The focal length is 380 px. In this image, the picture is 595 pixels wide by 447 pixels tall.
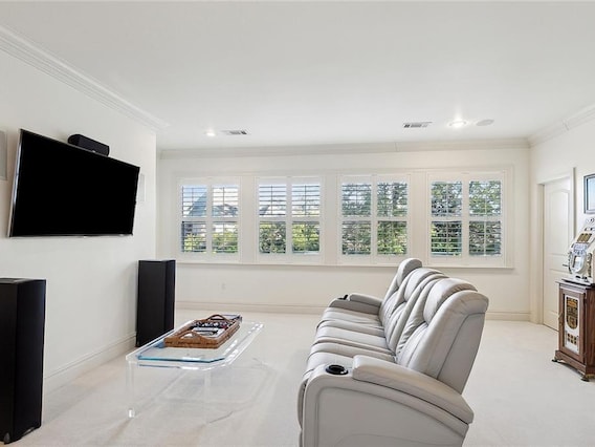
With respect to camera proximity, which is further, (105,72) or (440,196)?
(440,196)

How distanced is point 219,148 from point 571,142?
478cm

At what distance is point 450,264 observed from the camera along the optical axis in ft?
18.2

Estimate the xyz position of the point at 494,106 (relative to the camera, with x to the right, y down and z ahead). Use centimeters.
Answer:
(207, -122, 392)

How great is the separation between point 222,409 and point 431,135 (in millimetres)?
4288

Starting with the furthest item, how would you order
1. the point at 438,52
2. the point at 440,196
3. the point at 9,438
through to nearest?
the point at 440,196 > the point at 438,52 > the point at 9,438

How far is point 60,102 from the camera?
3.14m

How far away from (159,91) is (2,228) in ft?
5.81

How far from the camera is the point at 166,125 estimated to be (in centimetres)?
465

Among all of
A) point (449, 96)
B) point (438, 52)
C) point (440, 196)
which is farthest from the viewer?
point (440, 196)

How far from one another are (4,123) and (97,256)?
1387 millimetres

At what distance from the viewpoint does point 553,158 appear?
4760mm

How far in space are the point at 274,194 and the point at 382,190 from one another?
1.69 m

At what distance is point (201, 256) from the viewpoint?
245 inches

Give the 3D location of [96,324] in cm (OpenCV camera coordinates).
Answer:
(-187, 94, 354)

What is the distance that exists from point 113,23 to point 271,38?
1.02 m

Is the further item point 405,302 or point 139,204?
point 139,204

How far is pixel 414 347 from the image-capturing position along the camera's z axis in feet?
6.71

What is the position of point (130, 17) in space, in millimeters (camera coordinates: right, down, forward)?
(-1039, -1281, 2358)

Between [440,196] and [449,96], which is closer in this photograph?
[449,96]

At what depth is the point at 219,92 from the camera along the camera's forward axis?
3606 millimetres

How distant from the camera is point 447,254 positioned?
5.56m

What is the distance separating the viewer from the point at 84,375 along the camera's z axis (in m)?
3.31
